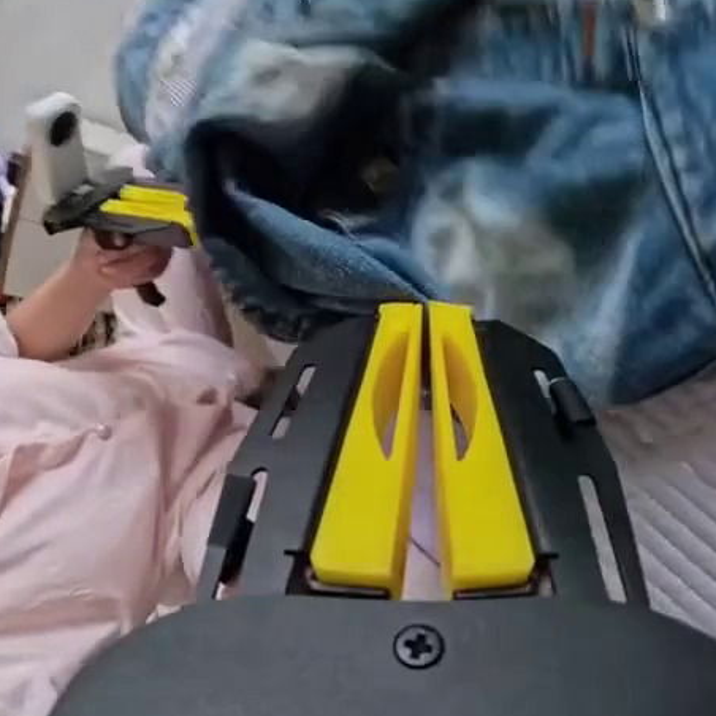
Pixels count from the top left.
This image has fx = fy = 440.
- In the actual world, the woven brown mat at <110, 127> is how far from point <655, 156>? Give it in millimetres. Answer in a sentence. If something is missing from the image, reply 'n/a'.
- n/a
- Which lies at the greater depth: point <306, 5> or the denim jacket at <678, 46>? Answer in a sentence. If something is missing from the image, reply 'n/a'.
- Point <306, 5> is farther.
